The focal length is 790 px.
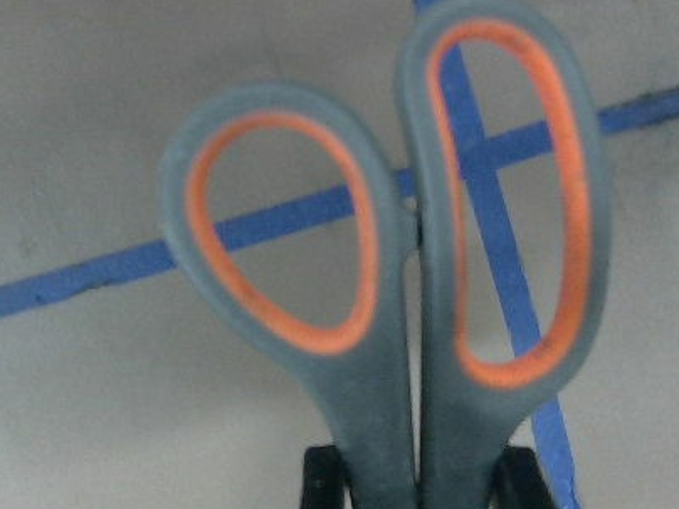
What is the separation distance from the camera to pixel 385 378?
0.139 metres

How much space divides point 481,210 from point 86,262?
0.125 meters

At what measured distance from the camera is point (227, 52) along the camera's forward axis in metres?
0.240

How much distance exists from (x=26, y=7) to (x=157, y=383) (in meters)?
0.121

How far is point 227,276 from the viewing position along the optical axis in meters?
0.141

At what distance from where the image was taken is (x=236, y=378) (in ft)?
0.841

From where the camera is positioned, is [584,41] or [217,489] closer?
[584,41]

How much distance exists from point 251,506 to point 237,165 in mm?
114

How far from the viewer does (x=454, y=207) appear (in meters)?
0.140

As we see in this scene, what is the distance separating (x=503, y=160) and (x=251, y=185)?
78 millimetres

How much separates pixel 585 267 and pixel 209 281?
0.285 ft

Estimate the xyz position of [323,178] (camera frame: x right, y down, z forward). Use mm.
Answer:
(-5, -23, 245)

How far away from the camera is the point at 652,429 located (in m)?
0.253

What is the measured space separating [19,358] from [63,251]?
0.129 ft

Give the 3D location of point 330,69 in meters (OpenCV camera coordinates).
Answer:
(-0.003, -0.055, 0.240)

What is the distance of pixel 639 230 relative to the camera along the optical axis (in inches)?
9.55

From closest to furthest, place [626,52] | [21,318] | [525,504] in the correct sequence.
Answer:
[525,504] < [626,52] < [21,318]

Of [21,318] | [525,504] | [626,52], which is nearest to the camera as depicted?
[525,504]

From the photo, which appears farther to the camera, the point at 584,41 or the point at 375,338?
the point at 584,41

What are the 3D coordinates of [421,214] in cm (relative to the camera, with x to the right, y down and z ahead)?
(1.5, -0.7, 14.1)

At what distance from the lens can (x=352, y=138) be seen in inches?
5.58

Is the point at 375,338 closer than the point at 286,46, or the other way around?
the point at 375,338

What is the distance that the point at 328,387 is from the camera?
0.140 metres
